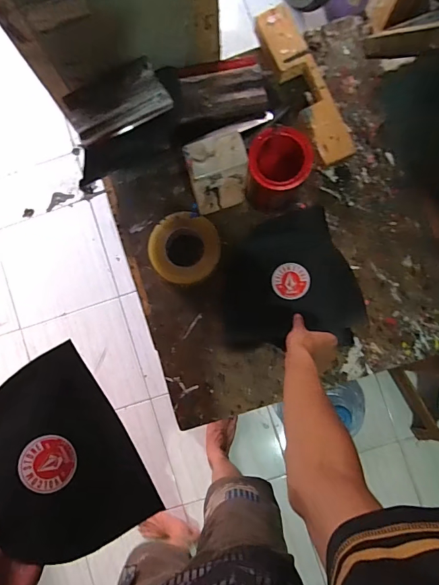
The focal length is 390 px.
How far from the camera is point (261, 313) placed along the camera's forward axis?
32.37 inches

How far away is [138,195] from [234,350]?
0.386 meters

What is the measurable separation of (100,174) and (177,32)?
29.5cm

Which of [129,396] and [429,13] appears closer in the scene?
[429,13]

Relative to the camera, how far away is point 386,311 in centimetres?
81.7

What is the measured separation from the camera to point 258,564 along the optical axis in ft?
1.654

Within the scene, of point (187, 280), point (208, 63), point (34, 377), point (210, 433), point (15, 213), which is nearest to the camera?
point (34, 377)

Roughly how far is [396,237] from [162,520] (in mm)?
1194

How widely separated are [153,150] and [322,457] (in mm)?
667

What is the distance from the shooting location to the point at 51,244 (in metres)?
1.536

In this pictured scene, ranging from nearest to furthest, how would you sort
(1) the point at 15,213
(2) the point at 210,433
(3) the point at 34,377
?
1. (3) the point at 34,377
2. (2) the point at 210,433
3. (1) the point at 15,213

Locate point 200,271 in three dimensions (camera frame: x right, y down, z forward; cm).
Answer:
(-3.8, -3.9, 78.6)

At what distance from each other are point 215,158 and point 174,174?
222mm

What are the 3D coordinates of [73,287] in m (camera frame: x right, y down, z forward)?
(-0.570, -0.018, 1.513)

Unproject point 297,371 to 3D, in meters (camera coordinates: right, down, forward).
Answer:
(0.118, 0.121, 0.599)

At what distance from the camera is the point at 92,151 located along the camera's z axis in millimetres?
791

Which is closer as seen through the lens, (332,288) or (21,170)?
(332,288)

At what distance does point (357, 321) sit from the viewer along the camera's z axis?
815mm

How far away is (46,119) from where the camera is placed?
5.330ft

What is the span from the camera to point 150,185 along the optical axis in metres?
0.847

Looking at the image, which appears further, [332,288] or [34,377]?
[332,288]

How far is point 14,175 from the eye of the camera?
156.2 centimetres

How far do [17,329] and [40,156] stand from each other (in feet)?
2.278
